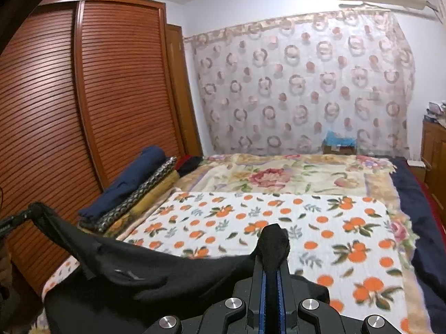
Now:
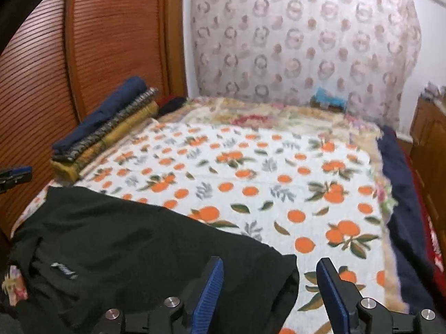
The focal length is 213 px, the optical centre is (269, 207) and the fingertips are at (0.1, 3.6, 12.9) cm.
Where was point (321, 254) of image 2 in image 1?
[350, 313]
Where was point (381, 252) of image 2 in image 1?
[404, 301]
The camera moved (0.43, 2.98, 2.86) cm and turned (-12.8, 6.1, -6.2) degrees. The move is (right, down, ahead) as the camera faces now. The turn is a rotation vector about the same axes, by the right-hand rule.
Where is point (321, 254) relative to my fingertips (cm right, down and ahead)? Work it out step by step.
Match in image 1: (350, 313)
Lens distortion: too large to triangulate
Depth ≈ 20.5 cm
Right of the camera ≈ 5.2 cm
Down from the camera ≈ 4.8 cm
From the fingertips = (right, down, depth) - fingertips = (5.2, 4.8, 20.5) - (0.1, 3.6, 12.9) = (5.1, 1.2, 7.6) cm
Would closing now pinch that exact spot? no
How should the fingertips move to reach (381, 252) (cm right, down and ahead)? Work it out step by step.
Match in image 1: (404, 301)
Lens distortion: too large to triangulate
Depth ≈ 20.2 cm
Right of the camera ≈ 12.0 cm
Down from the camera ≈ 4.9 cm
From the fingertips = (right, down, depth) - fingertips = (12.0, 4.9, 20.2) - (0.1, 3.6, 12.9) = (11.9, 1.3, 7.3) cm
Would closing now pinch that exact spot? no
